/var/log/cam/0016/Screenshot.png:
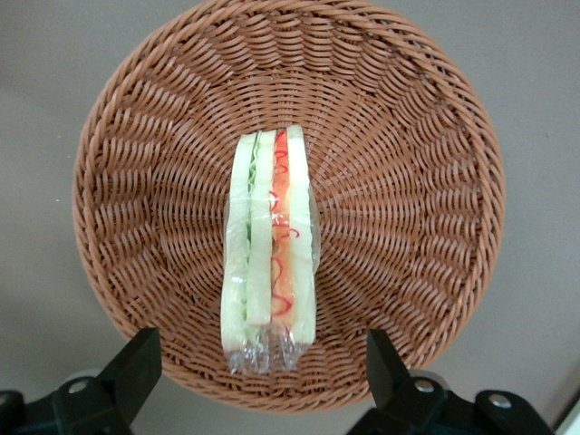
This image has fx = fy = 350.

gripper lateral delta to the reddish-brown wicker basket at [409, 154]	10.2 cm to the right
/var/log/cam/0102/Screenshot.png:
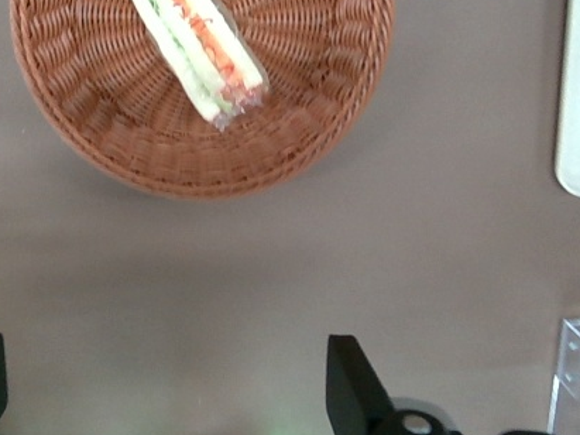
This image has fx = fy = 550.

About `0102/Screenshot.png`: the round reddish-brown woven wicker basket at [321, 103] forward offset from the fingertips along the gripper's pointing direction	31.3 cm
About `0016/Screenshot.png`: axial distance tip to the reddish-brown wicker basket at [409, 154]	12.0 cm
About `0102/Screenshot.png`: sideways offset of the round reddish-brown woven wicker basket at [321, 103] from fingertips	10.7 cm to the right
